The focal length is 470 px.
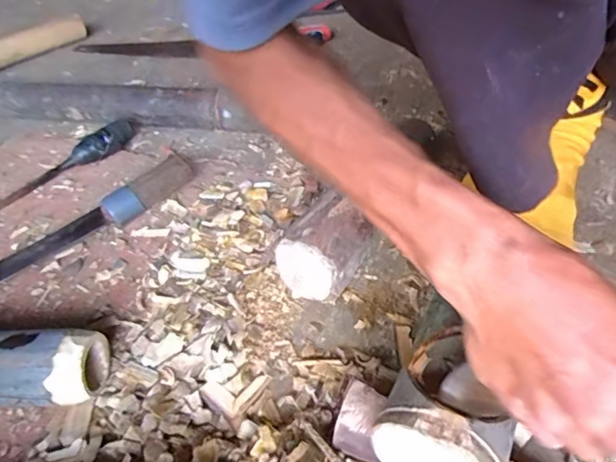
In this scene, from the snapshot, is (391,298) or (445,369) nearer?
(445,369)

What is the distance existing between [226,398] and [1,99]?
626mm

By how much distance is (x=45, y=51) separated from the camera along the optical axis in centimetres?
92.0

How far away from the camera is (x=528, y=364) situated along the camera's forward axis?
0.720 ft

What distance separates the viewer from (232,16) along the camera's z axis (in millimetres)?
250

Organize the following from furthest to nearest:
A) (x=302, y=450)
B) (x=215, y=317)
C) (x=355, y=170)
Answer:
(x=215, y=317) → (x=302, y=450) → (x=355, y=170)

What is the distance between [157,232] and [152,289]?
0.268 feet

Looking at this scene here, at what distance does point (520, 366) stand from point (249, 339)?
0.838ft

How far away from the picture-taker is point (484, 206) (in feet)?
0.766

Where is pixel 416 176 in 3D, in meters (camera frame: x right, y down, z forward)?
(0.055, -0.028, 0.245)

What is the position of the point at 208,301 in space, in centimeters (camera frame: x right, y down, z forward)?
(-9.5, 6.7, 44.8)

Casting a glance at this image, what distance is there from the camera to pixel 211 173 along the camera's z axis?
0.601 m

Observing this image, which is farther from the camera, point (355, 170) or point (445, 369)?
point (445, 369)

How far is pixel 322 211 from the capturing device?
0.443 metres

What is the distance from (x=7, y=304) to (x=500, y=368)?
0.459m

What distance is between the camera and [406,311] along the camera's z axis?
452 mm

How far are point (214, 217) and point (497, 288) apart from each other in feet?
1.185

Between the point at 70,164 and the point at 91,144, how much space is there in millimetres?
40

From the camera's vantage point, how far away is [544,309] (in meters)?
0.214

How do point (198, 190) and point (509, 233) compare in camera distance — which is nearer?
point (509, 233)

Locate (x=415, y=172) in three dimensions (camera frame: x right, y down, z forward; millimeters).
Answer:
(55, -30, 246)

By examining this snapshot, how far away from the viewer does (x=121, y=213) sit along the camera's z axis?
1.702 ft

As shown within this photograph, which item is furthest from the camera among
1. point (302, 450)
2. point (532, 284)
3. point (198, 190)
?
point (198, 190)
